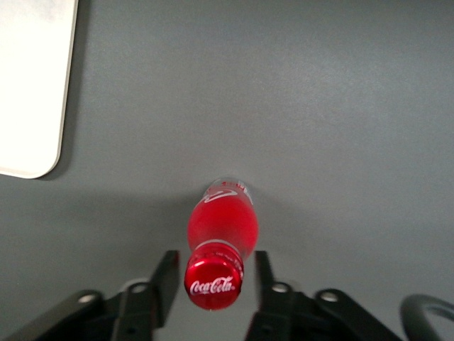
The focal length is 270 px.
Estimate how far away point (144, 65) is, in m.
0.288
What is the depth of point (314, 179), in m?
0.295
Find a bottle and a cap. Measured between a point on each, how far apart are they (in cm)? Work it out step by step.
Bottle: pixel (223, 225), depth ≈ 16.2 cm
Cap: pixel (213, 276), depth ≈ 12.0 cm
Gap in the image plane ≈ 1.4 cm
Depth gap = 16.2 - 12.0 = 4.2 cm
Distance = sqrt(gap in the image plane^2 + depth gap^2) = sqrt(1.4^2 + 4.2^2) = 4.4 cm
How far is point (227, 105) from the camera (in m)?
0.290
